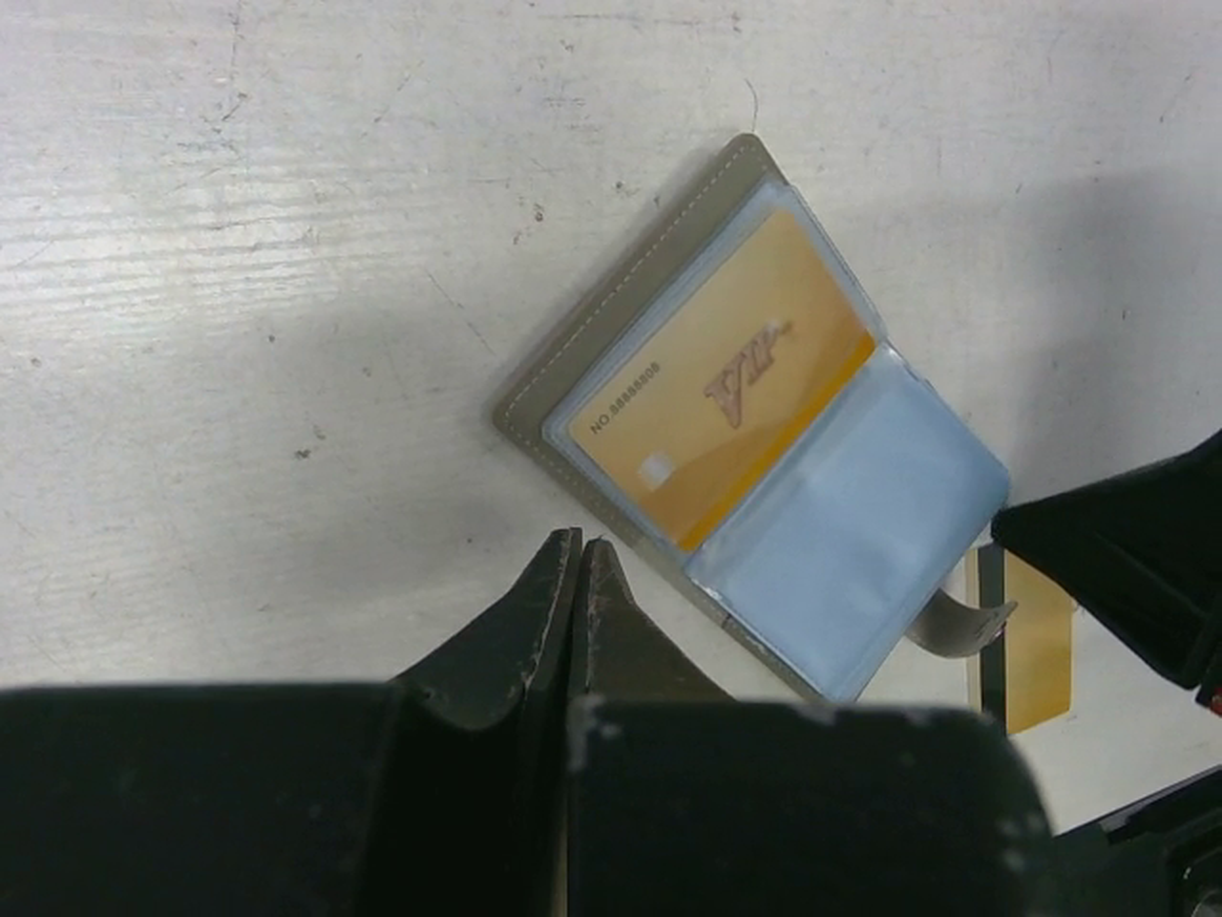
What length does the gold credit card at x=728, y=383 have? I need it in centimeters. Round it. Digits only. 9
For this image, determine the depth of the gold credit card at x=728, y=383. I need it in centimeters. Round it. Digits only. 21
